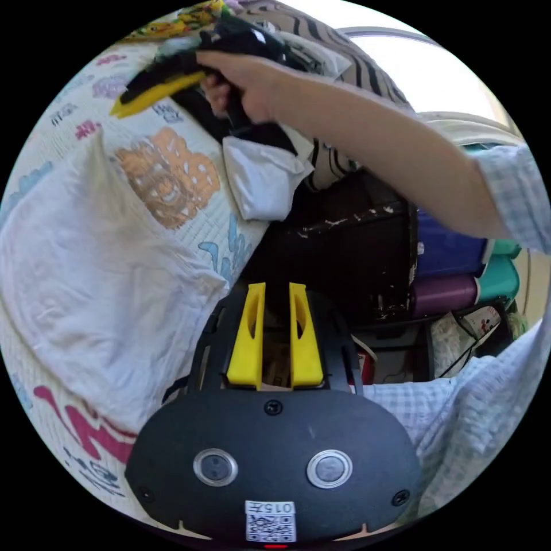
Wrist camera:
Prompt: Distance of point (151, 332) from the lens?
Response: 17.8 centimetres

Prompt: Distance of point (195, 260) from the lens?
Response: 25.7 centimetres

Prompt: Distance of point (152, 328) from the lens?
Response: 18.0 centimetres

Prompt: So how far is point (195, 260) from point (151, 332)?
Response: 13.6 centimetres

